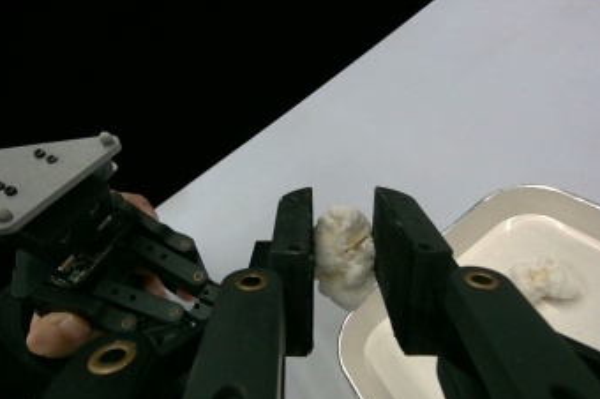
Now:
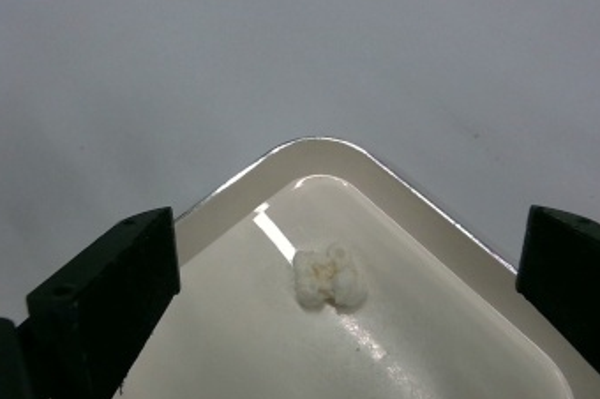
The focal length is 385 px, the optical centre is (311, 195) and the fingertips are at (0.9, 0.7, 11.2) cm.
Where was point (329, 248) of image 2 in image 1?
[540, 259]
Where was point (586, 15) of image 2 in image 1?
out of view
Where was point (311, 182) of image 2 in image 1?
[517, 221]
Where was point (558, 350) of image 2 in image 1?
out of view
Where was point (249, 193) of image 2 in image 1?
[469, 231]
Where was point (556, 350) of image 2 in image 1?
out of view
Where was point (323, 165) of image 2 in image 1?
[525, 206]
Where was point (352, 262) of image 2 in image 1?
[560, 266]
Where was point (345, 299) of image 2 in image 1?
[559, 292]
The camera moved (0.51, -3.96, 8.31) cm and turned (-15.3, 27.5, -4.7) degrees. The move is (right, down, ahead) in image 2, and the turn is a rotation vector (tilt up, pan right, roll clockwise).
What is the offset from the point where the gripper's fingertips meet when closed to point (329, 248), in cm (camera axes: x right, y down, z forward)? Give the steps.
Same point in image 1: (540, 259)
Lens distortion: small
Corrected for the turn = (540, 259) rotated by (15.3, -27.5, 4.7) degrees = (330, 161)
Shift in y = 161 - 248 = -87 px
Pixels from centre = 161 - 195 = -34 px
Depth = (focal length * move down - pixels from centre * move ahead) / shift = (385 * (-3.96) - (-34) * 8.31) / (-87) = (-1524.6 - (-282.54)) / (-87) = -1242.06 / (-87) = 14.3 cm
Right of the camera = (x - centre x) * depth / focal length = (329 - 311) * 14.3 / 385 = 0.7 cm
Down from the camera = (y - centre y) * depth / focal length = (248 - 195) * 14.3 / 385 = 2.0 cm
From the fingertips = (right, down, depth) - fingertips = (0.7, 2.0, 14.3) - (0.9, 0.7, 11.2) = (-0.2, 1.3, 3.1) cm
Between the fingers? no
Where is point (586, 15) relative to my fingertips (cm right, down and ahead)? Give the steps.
Same point in image 1: out of view, so can't triangulate
Estimated depth: about 21.5 cm
Right of the camera: about 15.5 cm
Down from the camera: about -10.2 cm
From the fingertips = (right, down, depth) - fingertips = (15.5, -10.2, 21.5) - (0.9, 0.7, 11.2) = (14.6, -10.9, 10.3) cm
Between the fingers? no
